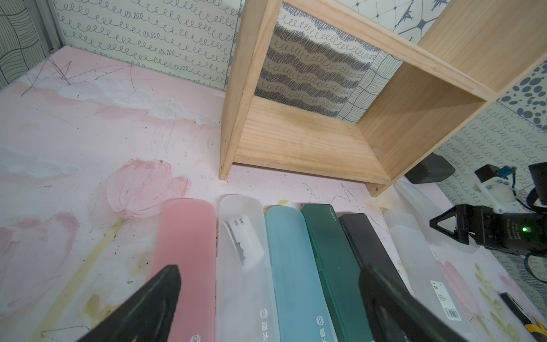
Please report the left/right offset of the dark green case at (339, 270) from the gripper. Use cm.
I'd say 11.0 cm to the right.
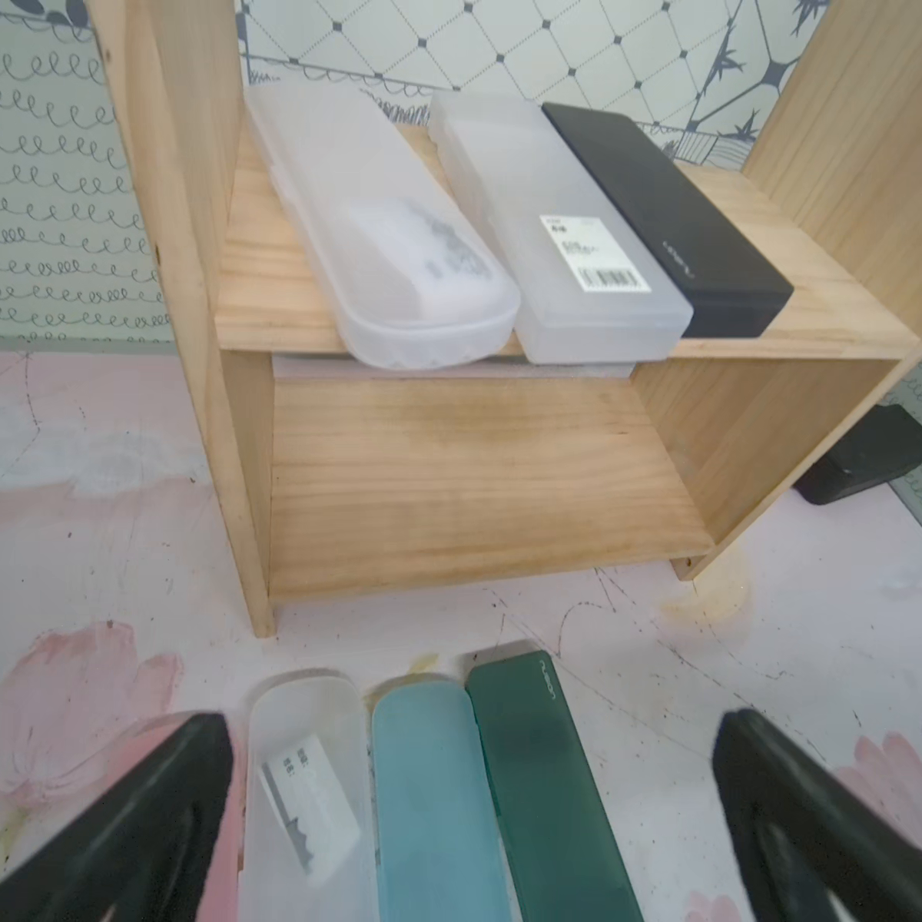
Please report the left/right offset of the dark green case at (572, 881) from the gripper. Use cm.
I'd say 6.2 cm to the right.
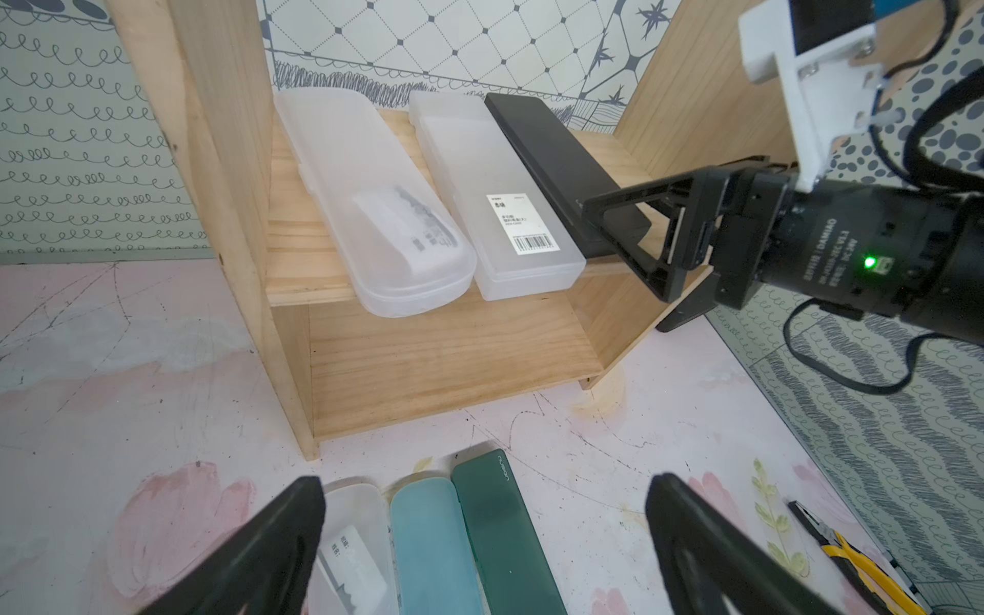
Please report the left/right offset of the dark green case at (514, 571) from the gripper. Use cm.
I'd say 3.0 cm to the right.
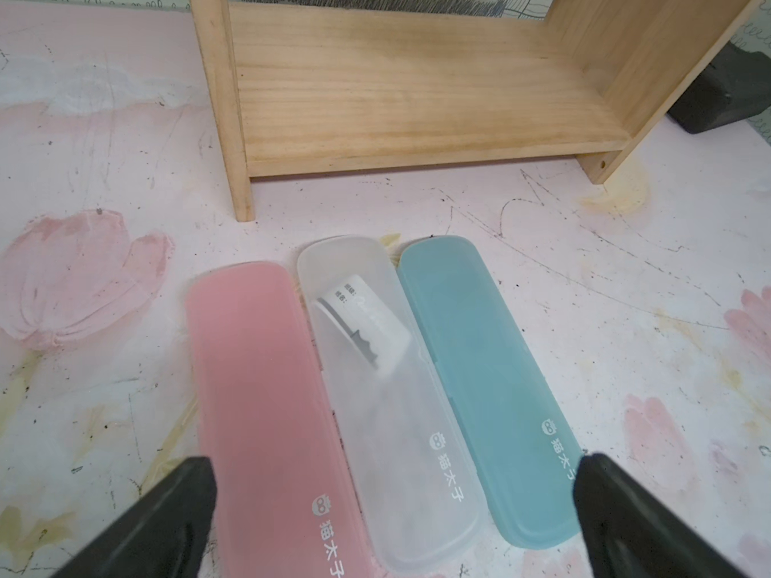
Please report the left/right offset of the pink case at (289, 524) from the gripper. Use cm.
I'd say 5.9 cm to the left.
